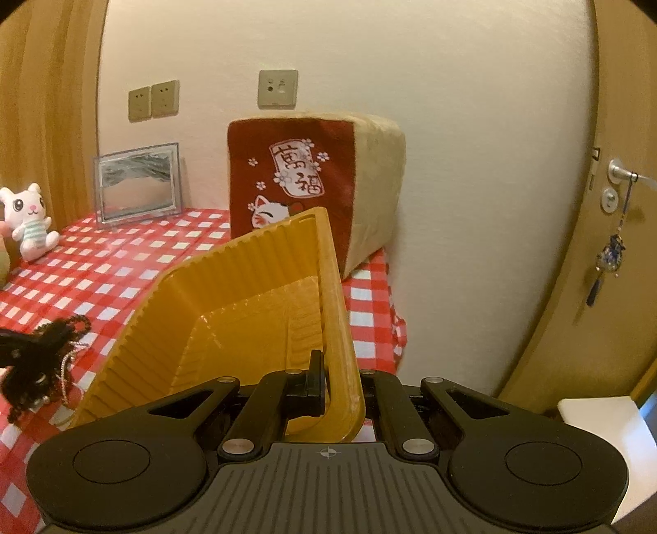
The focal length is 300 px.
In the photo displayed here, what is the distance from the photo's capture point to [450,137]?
542mm

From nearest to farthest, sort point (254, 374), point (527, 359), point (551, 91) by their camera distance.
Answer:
point (254, 374), point (551, 91), point (527, 359)

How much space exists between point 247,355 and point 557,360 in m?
0.740

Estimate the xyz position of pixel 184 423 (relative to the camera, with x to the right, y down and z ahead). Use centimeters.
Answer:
(-3.4, 3.3, 6.2)

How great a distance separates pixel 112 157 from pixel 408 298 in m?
0.773

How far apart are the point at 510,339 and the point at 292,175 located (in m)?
0.737

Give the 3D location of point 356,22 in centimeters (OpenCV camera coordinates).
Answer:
(5.5, -52.0, 44.3)

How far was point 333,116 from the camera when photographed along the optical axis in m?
0.320

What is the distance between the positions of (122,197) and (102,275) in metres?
0.251

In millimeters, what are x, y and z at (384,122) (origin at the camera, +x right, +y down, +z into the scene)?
(80, -229, 388)

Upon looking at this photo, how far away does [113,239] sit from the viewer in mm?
510

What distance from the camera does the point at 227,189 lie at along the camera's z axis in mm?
649

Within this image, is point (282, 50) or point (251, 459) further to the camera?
point (282, 50)

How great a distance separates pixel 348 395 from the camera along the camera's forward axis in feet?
0.307

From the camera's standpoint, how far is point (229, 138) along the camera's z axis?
0.407 meters

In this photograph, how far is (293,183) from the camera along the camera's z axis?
15.33 inches

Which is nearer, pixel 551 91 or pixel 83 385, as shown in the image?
pixel 83 385

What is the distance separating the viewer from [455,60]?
456 mm

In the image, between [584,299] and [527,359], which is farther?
[527,359]

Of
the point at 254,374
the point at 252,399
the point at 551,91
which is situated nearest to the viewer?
the point at 252,399

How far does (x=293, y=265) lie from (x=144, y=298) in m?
0.147

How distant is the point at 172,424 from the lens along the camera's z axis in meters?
0.060

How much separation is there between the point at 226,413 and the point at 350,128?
1.038 feet
